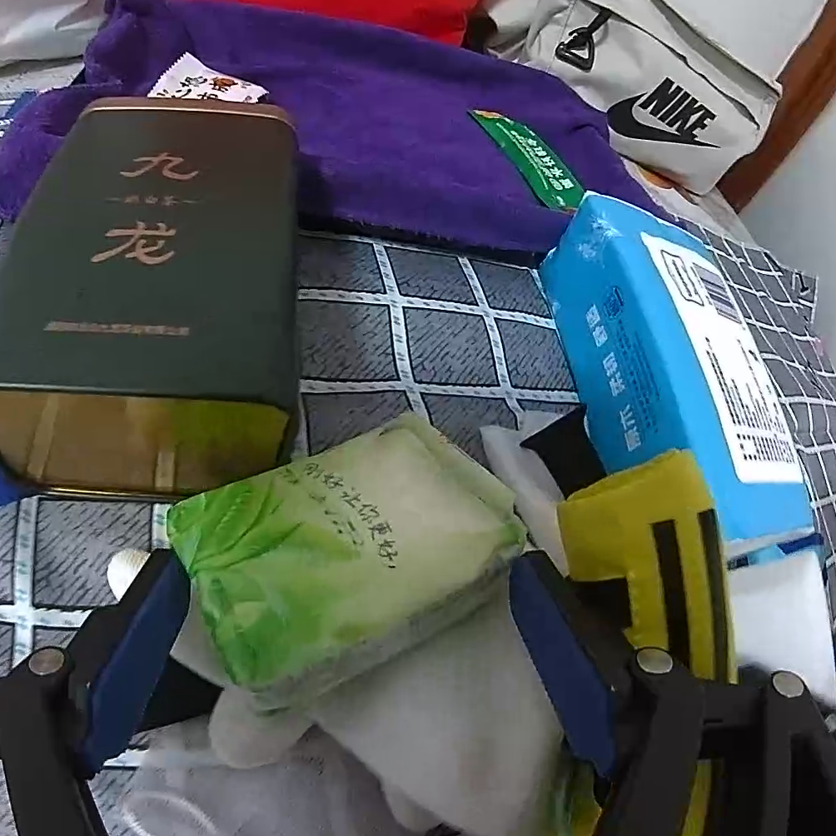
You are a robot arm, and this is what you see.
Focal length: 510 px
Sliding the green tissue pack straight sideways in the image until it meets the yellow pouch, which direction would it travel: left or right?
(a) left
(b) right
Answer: (b) right
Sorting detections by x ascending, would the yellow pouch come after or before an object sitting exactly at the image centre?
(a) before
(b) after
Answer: (b) after
